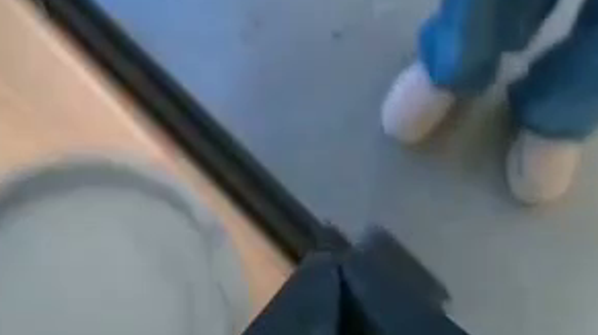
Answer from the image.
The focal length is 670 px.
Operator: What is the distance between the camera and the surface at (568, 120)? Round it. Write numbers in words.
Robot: One hundred six centimetres.
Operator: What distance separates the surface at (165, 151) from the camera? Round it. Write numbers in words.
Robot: Thirty-five centimetres.
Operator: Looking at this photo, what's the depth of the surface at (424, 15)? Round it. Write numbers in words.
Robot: One hundred thirty-two centimetres.
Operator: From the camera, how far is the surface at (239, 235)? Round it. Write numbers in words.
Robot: Thirty-four centimetres.
